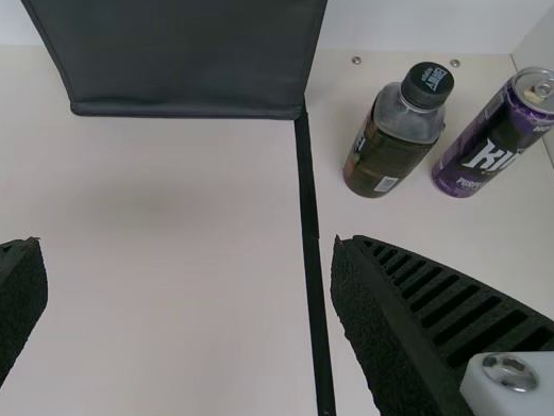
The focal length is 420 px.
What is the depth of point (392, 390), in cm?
7.8
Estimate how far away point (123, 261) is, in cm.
45.9
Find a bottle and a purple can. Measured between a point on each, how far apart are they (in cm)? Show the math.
Bottle: at (396, 131), depth ≈ 38.7 cm
Purple can: at (498, 138), depth ≈ 39.9 cm
Difference across the image ≈ 10.5 cm
Depth difference = 39.9 - 38.7 = 1.2 cm
Total distance = sqrt(difference across the image^2 + depth difference^2) = sqrt(10.5^2 + 1.2^2) = 10.6 cm
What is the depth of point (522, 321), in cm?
7.5
